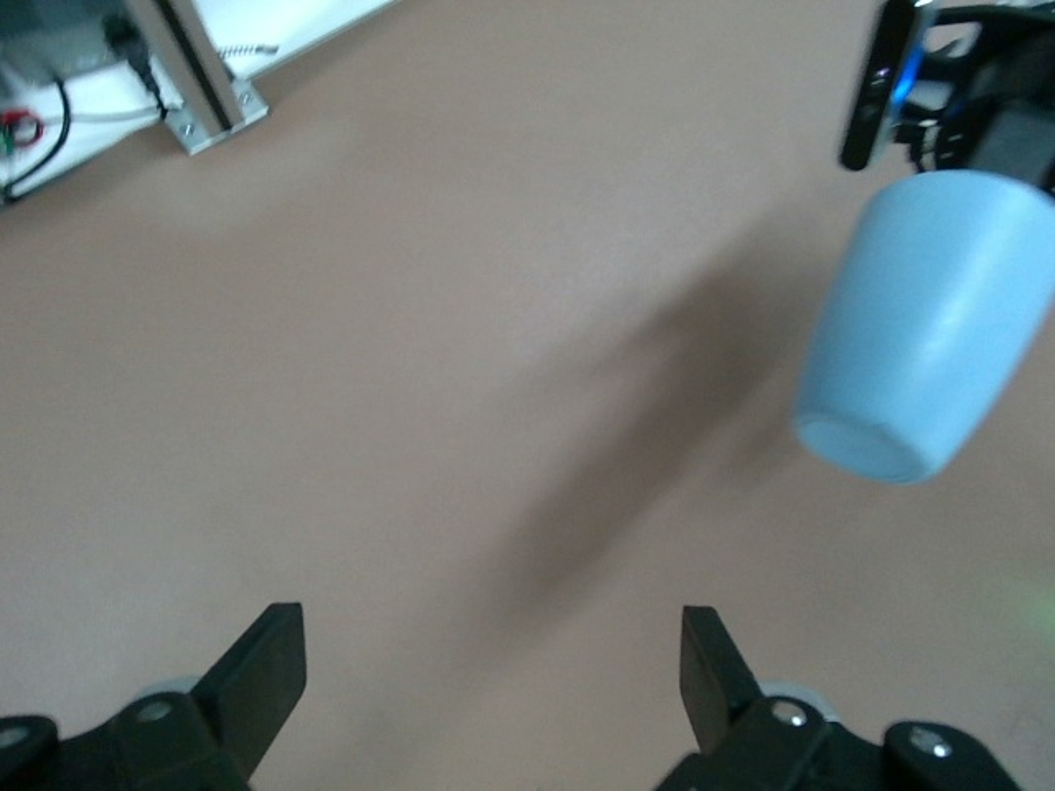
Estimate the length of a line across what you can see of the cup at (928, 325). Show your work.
Real span ≈ 10.9 cm
Edges: (864, 475), (993, 175)
Span in pixels = √((993 − 864)² + (475 − 175)²) = 327 px
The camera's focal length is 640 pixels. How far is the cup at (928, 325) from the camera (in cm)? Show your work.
Distance from the camera = focal length × real span / span in pixels = 640 × 10.9 / 327 = 21.3 cm
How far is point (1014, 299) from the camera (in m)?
0.204
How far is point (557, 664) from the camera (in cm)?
57.4
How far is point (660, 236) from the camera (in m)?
0.640
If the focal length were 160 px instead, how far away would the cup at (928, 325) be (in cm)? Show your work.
Distance from the camera = focal length × real span / span in pixels = 160 × 10.9 / 327 = 5.3 cm
